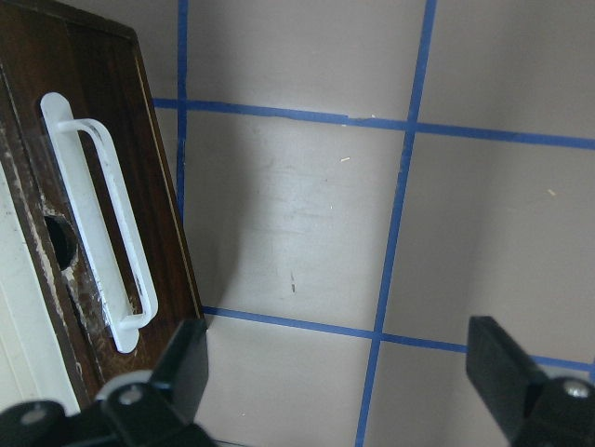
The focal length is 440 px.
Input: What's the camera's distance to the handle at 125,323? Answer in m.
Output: approximately 0.341 metres
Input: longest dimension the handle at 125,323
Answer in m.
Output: approximately 0.162 metres
